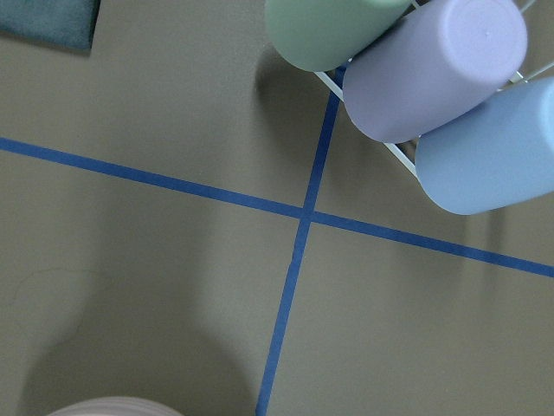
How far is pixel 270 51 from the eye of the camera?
1.169 feet

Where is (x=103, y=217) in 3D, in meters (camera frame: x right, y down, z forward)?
(-0.151, 0.009, 0.347)

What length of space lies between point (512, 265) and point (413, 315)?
0.345 ft

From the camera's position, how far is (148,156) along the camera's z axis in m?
0.349

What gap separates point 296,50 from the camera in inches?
10.97

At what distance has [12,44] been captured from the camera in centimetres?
34.1

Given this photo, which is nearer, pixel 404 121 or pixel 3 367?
pixel 404 121

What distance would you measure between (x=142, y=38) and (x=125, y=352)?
27.4cm

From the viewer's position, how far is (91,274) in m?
0.347

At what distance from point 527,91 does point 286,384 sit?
0.960 ft

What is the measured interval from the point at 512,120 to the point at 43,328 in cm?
38.5

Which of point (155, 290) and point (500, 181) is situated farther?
point (155, 290)

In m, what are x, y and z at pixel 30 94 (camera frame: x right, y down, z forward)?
(-0.212, -0.097, 0.342)

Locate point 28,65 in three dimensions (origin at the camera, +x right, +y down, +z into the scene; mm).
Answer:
(-214, -121, 342)

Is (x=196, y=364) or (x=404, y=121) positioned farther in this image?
(x=196, y=364)

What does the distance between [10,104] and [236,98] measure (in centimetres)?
19.3

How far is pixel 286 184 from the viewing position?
1.174 ft

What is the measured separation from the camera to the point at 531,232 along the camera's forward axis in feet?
1.227

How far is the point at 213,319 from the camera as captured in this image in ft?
1.162

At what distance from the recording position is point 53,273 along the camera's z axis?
34.4 cm

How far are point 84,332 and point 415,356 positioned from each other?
0.969 feet
